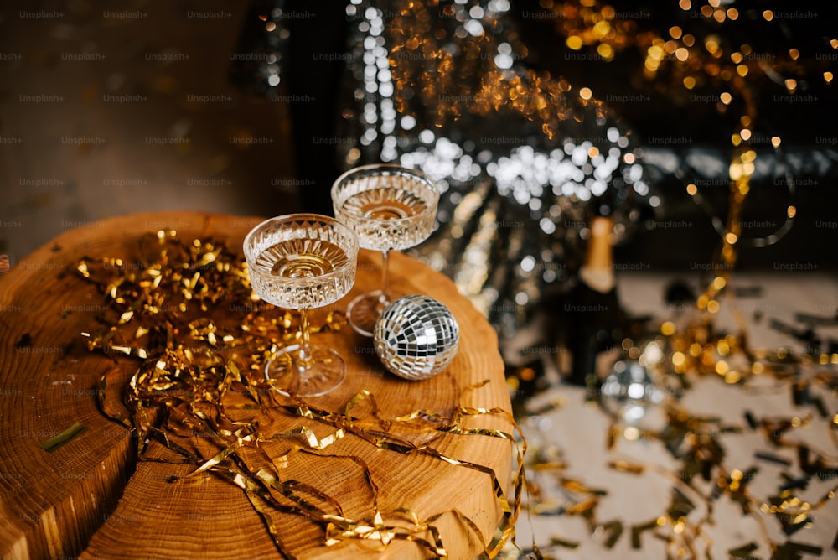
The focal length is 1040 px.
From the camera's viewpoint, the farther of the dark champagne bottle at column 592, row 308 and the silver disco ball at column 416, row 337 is the dark champagne bottle.
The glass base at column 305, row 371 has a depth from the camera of 1.0 metres.
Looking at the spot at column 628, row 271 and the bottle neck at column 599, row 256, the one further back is the spot at column 628, row 271.
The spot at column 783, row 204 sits 1.6 metres from the camera.
